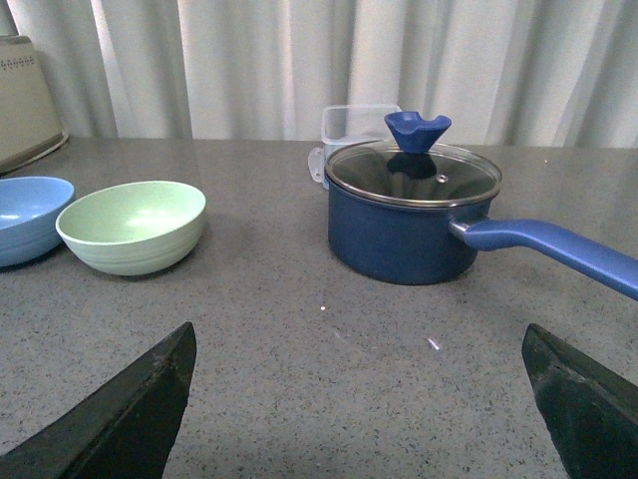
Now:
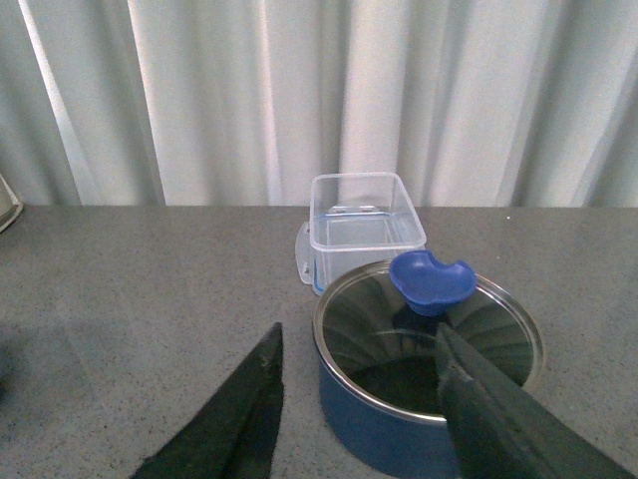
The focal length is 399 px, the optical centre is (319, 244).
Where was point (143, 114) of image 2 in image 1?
[176, 53]
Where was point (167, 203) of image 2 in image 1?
[194, 136]
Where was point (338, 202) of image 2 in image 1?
[346, 134]
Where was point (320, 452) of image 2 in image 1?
[328, 269]
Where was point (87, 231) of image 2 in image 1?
[125, 152]
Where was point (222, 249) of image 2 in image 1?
[244, 165]
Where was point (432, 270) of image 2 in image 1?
[418, 121]
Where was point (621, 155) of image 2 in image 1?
[599, 99]
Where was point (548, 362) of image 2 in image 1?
hidden
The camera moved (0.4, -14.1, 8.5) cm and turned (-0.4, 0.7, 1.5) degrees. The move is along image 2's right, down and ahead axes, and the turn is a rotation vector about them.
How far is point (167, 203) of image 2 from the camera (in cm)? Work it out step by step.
In image 1: (194, 136)
Lens distortion: small
Without the rotation = (194, 136) rotated by (0.4, -0.7, -1.5) degrees = (186, 136)
Parallax in y = 136 - 203 = -67 px
Pixels from centre = 136 - 244 = -108 px
Depth = (focal length × move down - pixels from centre × move ahead) / parallax = (399 × (-14.1) - (-108) × 8.5) / (-67) = (-5625.9 - (-918)) / (-67) = -4707.9 / (-67) = 70.3 cm
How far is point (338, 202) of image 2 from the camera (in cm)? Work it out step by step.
In image 1: (346, 134)
Lens distortion: small
Without the rotation = (346, 134) rotated by (0.4, -0.7, -1.5) degrees = (338, 130)
Parallax in y = 130 - 202 = -72 px
Pixels from centre = 130 - 244 = -114 px
Depth = (focal length × move down - pixels from centre × move ahead) / parallax = (399 × (-14.1) - (-114) × 8.5) / (-72) = (-5625.9 - (-969)) / (-72) = -4656.9 / (-72) = 64.7 cm
